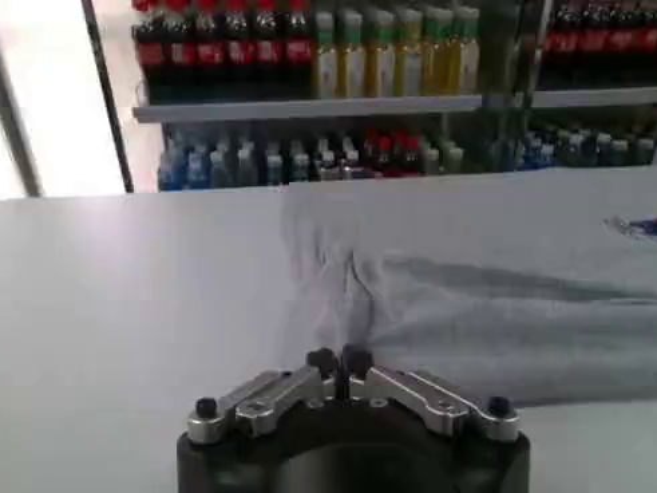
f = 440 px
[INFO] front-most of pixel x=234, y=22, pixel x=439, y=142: pixel x=234, y=22
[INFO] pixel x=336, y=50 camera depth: 109.3 cm
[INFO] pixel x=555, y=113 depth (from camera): 129.7 cm
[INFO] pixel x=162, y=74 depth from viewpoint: 104.3 cm
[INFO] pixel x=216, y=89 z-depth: 107.0 cm
